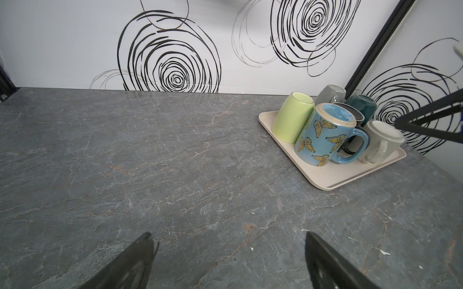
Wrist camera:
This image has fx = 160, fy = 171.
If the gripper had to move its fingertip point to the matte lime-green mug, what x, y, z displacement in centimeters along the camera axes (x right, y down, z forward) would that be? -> [16.0, -13.1, 29.3]
